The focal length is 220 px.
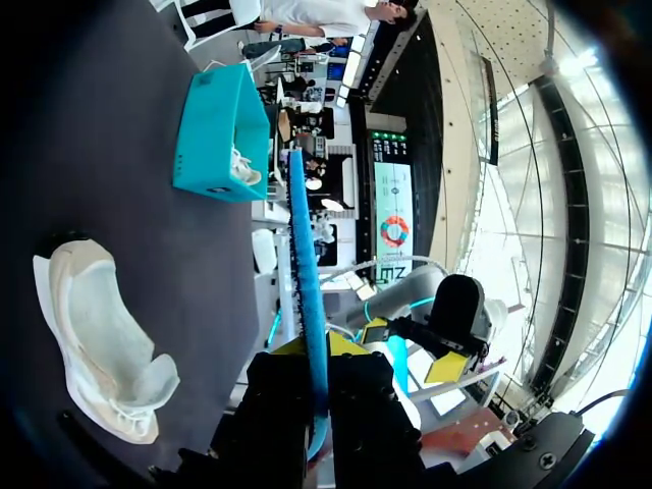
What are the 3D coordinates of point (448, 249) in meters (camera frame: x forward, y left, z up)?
(5.121, -3.356, 0.013)

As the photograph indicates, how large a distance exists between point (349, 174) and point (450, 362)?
7185mm

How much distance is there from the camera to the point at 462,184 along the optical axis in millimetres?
4635

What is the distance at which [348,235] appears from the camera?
7.139m

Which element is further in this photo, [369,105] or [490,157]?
[369,105]

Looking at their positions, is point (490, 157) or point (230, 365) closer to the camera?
point (230, 365)

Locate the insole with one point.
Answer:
(304, 265)

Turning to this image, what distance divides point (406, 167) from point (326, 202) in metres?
2.954

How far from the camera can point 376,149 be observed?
6.474 m

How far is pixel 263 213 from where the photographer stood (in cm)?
252.6

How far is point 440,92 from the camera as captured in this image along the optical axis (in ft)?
13.895

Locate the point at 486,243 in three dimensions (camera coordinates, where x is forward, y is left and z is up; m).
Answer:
(4.114, -3.905, 0.134)

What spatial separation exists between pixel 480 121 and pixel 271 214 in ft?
18.003

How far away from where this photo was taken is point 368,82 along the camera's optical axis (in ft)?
18.867

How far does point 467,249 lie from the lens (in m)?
4.710

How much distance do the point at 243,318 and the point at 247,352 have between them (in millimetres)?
160

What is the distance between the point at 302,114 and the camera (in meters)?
4.729

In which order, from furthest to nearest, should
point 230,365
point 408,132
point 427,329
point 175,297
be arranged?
point 408,132 → point 230,365 → point 175,297 → point 427,329
